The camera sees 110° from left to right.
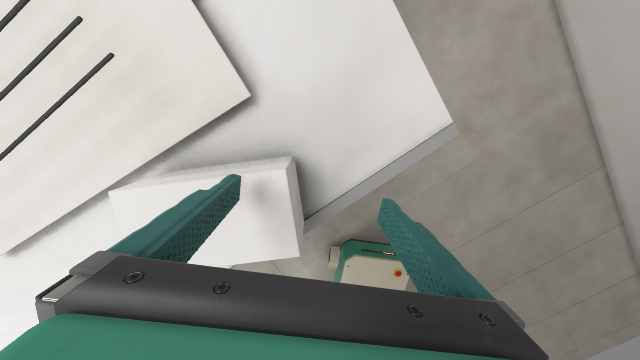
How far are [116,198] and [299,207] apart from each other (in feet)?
0.626

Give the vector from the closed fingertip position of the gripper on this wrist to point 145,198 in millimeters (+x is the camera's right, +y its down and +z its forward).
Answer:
(-168, 1, 19)

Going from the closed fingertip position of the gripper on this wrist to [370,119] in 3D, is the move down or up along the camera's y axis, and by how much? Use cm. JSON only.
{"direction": "up", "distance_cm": 9.8}

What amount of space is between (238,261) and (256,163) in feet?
0.377

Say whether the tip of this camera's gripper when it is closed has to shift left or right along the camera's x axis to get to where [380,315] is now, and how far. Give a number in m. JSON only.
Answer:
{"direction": "right", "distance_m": 0.025}

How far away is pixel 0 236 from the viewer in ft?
1.035

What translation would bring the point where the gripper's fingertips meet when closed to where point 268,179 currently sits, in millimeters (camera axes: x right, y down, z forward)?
(-44, -18, 18)

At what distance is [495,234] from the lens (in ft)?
4.520

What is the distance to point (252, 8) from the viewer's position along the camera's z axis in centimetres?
25.9

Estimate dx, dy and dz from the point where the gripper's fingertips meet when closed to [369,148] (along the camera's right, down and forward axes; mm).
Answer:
(76, -61, 103)

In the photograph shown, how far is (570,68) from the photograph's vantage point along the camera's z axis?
1.114 m

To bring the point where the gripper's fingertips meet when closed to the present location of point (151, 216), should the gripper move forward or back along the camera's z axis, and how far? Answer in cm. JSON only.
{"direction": "forward", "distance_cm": 2.4}

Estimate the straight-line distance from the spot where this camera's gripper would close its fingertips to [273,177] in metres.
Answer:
0.047

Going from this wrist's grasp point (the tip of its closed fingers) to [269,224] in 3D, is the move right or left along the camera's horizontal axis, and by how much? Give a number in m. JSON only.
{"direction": "left", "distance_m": 0.046}

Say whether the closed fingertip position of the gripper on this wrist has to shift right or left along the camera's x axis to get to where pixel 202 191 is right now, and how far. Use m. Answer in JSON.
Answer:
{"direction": "left", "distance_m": 0.071}

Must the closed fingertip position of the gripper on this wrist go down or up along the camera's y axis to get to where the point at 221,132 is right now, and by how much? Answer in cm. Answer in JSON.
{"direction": "up", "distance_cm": 8.0}

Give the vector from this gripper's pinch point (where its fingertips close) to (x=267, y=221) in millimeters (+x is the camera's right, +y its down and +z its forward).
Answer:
(-47, 26, 29)

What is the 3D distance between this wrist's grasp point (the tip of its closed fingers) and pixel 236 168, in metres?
0.109

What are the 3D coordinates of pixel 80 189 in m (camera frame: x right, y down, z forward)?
(-0.317, 0.013, 0.299)

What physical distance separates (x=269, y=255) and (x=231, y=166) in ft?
0.390
